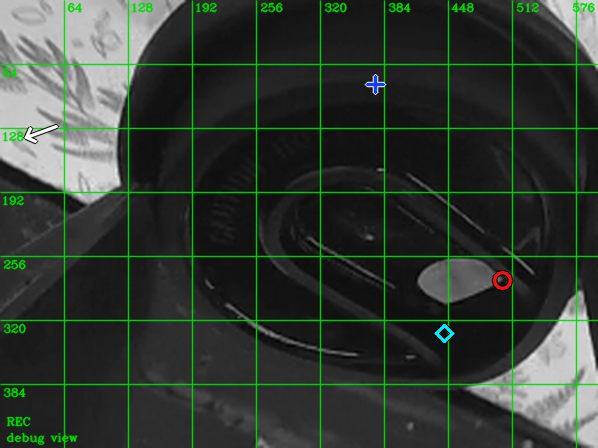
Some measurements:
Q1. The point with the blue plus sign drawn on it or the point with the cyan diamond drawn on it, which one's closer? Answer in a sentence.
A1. Between the point with the cyan diamond drawn on it and the point with the blue plus sign drawn on it, the one that comes first in depth is the point with the blue plus sign drawn on it.

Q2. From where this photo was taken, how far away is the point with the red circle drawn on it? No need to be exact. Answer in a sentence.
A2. The point with the red circle drawn on it lies at roughly 0.16 metres from the camera.

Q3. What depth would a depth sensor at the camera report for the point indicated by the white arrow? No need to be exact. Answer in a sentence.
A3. From where the picture was taken, the point indicated by the white arrow is about 0.30 metres away.

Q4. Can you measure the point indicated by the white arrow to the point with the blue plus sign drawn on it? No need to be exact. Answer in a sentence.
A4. Measured in 3D, the distance from the point indicated by the white arrow to the point with the blue plus sign drawn on it is 0.19 metres.

